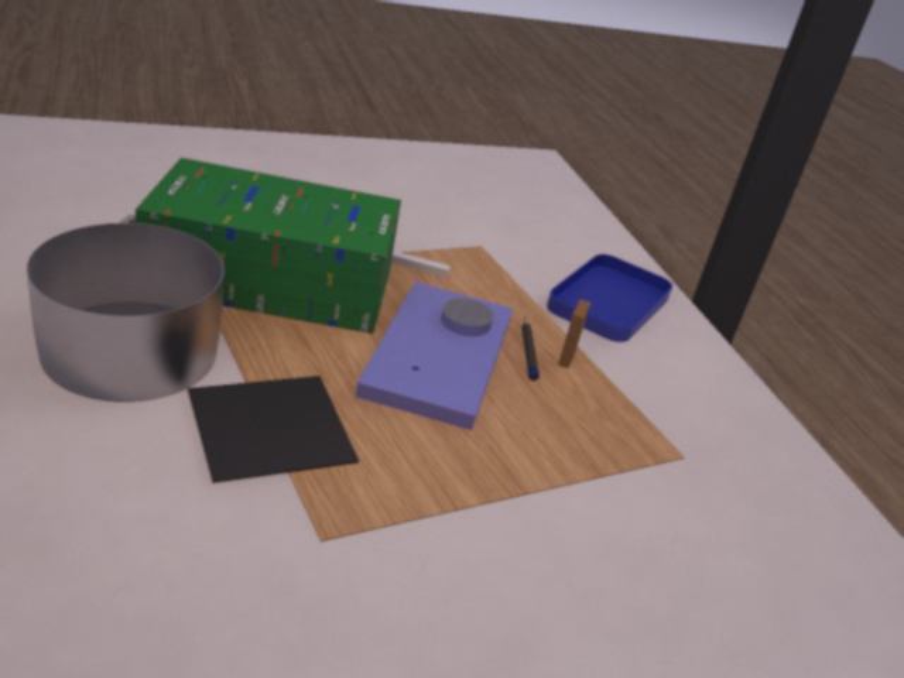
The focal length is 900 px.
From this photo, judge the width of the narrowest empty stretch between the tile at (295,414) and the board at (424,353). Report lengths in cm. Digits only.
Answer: 1.9
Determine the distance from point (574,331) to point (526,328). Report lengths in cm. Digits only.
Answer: 5.6
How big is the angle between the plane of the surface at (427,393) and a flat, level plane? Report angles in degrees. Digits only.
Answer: 1
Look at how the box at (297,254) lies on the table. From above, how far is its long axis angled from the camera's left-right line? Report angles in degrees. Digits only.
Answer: 4
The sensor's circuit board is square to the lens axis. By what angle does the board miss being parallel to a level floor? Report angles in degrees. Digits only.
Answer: 57
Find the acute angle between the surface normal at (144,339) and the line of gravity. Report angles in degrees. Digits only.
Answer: 89
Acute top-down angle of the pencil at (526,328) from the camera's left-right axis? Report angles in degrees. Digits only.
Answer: 89
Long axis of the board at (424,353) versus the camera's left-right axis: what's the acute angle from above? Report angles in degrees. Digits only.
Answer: 77
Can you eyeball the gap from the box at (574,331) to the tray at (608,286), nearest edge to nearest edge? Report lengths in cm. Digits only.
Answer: 4.5
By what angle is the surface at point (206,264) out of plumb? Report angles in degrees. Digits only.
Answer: 0
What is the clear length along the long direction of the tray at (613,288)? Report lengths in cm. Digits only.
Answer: 12.5
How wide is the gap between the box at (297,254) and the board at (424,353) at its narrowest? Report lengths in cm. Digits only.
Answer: 1.2
